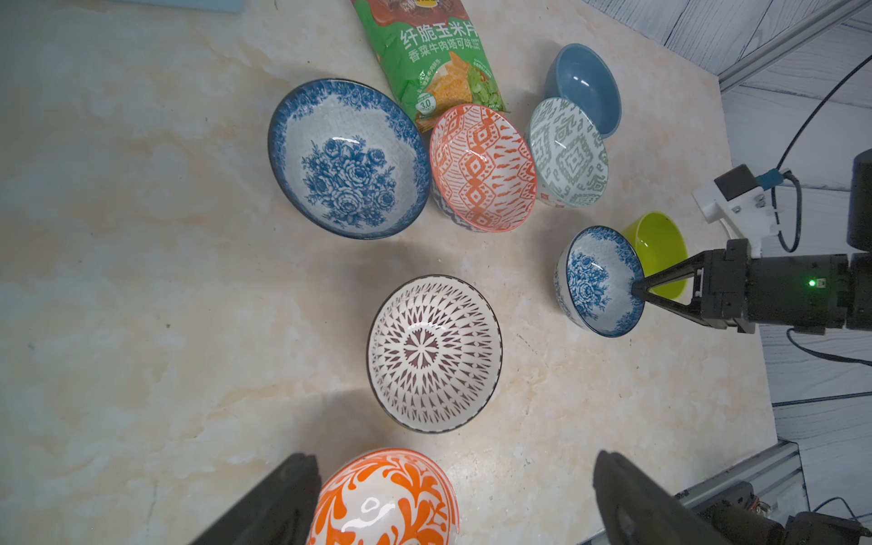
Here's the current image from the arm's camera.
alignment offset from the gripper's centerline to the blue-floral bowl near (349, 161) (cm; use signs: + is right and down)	[-9, -5]
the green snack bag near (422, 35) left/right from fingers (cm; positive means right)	-2
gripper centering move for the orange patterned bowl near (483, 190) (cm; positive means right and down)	[4, -2]
